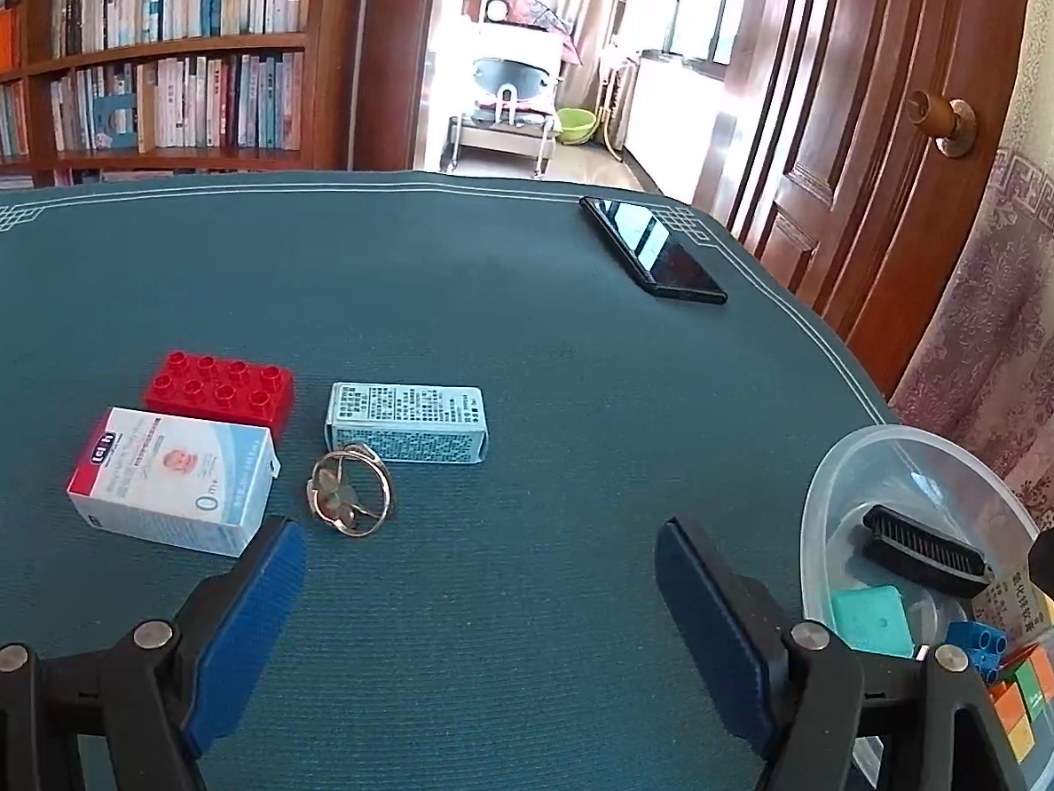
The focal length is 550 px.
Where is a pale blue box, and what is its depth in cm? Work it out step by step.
Position in the image: (408, 422)
Edge pixels: (325, 421), (487, 428)
Size in pixels = √((487 − 325)² + (428 − 421)²) = 162 px
Real size ≈ 6.5 cm
Distance from the camera = focal length × real size / size in pixels = 550 × 6.5 / 162 = 22.1 cm
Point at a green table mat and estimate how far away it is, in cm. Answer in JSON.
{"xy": [486, 320], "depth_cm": 31.8}
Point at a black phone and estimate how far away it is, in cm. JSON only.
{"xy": [655, 249], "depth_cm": 42.2}
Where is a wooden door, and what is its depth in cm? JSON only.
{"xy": [885, 53], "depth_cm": 49.3}
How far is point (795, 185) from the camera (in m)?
0.778
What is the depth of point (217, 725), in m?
0.061
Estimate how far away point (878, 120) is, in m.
0.534
